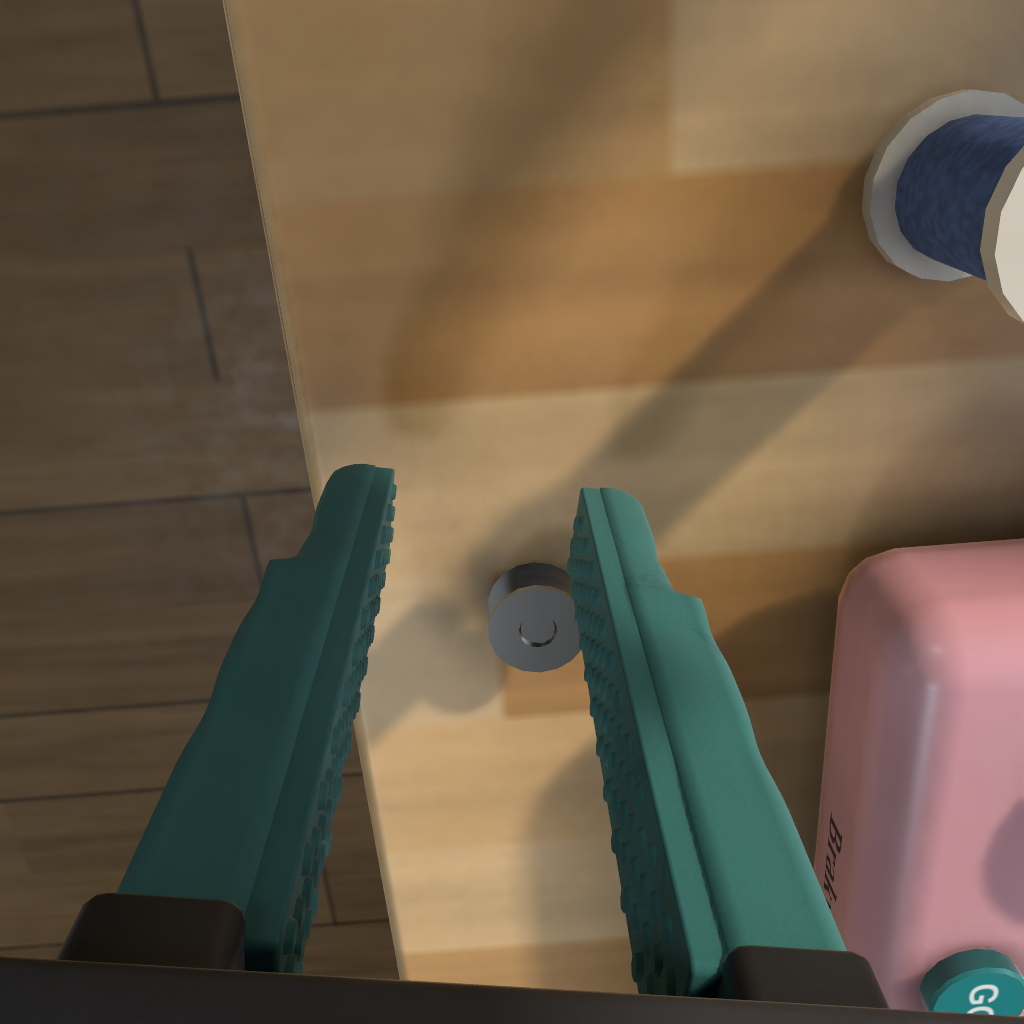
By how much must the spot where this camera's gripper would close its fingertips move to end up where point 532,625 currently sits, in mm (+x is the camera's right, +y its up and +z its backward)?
(9, -22, -22)

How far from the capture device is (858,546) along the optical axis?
0.644 ft

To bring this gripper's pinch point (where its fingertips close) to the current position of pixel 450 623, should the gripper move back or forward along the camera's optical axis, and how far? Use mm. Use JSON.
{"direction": "forward", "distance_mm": 33}

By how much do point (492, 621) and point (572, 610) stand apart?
17 millimetres

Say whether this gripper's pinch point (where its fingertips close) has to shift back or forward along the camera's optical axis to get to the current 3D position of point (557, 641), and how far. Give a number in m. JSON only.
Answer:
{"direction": "forward", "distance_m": 0.022}

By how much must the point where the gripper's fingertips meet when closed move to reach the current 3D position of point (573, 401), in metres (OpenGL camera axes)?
(0.017, 0.023, -0.013)

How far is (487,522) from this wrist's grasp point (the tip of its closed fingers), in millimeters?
23

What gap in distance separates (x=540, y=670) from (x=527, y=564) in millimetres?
22

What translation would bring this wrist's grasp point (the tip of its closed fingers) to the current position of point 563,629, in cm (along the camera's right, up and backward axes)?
(1.6, -2.3, -2.1)

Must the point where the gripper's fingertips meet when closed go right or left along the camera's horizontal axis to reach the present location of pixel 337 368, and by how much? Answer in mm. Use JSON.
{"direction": "left", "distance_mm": 28}

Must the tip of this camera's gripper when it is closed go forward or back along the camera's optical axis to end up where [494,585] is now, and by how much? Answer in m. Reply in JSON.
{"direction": "forward", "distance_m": 0.029}

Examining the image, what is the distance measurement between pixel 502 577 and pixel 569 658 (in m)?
0.022

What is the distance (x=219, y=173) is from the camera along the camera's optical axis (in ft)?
3.227

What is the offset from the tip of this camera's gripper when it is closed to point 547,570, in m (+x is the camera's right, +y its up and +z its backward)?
(0.013, -0.011, -0.027)

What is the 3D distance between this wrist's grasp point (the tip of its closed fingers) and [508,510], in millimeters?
23

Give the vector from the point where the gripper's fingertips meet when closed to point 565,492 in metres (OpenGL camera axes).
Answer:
(0.016, 0.005, -0.021)

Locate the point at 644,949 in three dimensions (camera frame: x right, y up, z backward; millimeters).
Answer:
(13, -42, -89)

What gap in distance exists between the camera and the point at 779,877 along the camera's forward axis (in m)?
0.084

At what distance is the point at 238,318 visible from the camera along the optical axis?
105.0 cm

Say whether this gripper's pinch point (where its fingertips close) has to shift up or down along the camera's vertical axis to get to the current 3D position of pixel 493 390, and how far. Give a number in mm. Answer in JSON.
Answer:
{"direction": "up", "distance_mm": 25}
